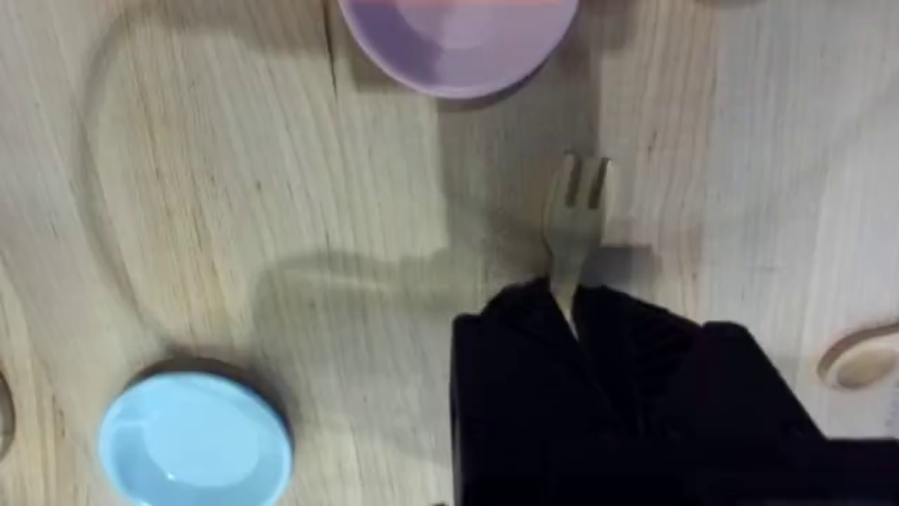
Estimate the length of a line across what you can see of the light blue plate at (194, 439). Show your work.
True size ≈ 7.8 cm
Edge pixels: (97, 437), (290, 437)
Size in the image = 290 - 97 = 193 px
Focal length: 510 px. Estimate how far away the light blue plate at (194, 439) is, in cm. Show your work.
Distance = focal length * true size / size in the image = 510 * 7.8 / 193 = 20.6 cm
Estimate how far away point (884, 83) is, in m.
0.187
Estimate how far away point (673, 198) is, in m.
0.199
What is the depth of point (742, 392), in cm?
13.3
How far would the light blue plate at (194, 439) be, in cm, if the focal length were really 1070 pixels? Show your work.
Distance = focal length * true size / size in the image = 1070 * 7.8 / 193 = 43.2 cm
